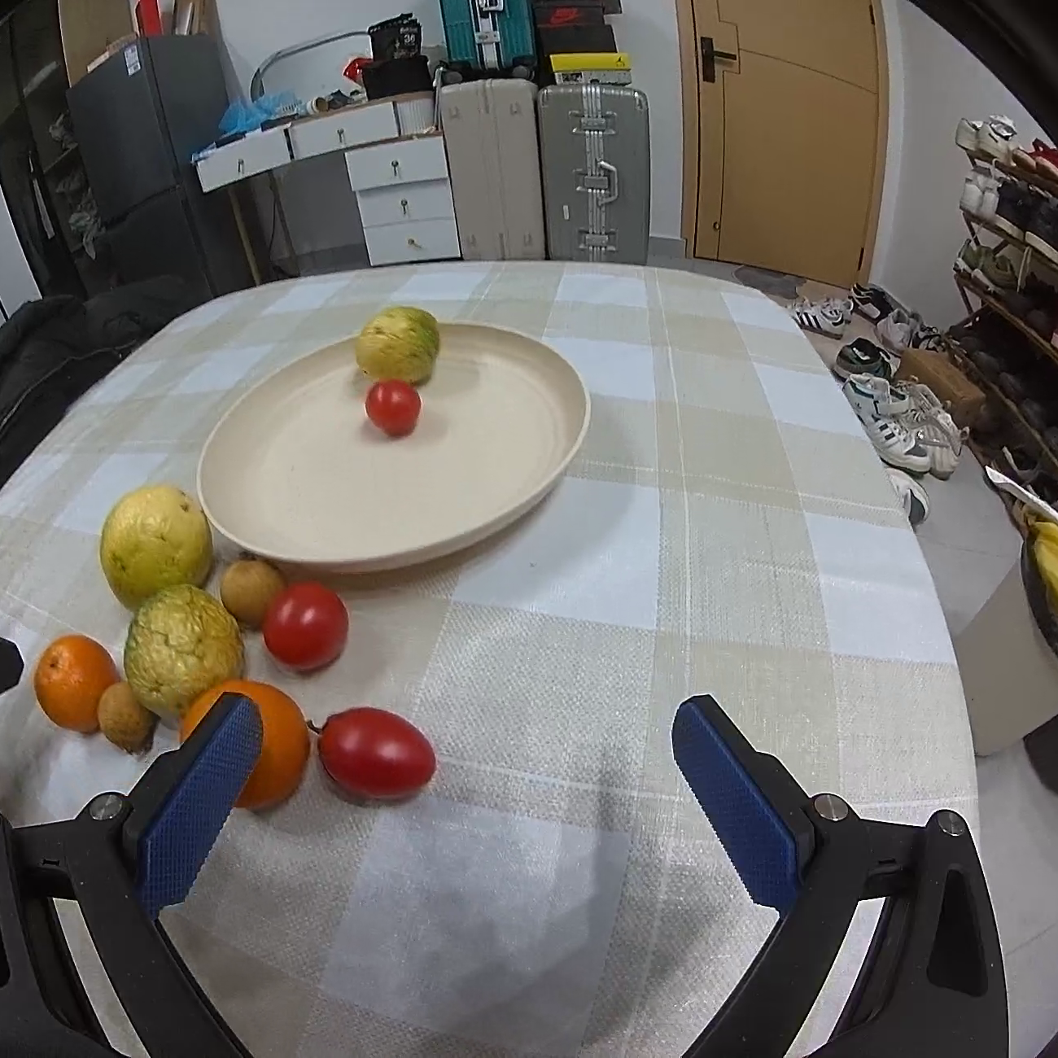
Q1. Sweeping your eyes across the image from right to left, which do you reach first, the yellow-green fruit located at (x=157, y=541) or the small red tomato located at (x=392, y=405)?
A. the small red tomato B. the yellow-green fruit
A1. A

Q2. If I'm looking into the lens and want the small red tomato located at (x=392, y=405) moved next to the dark jacket located at (x=76, y=354), do I move it to my left or right?
A. right B. left
A2. A

Q3. Would the dark jacket located at (x=76, y=354) need a longer hook than the small red tomato located at (x=392, y=405) to pull it in to the camera?
A. no B. yes
A3. B

Q4. If pixels are streamed from the bottom row upward, does the yellow-green fruit located at (x=157, y=541) arrive after the dark jacket located at (x=76, y=354)?
A. yes B. no
A4. B

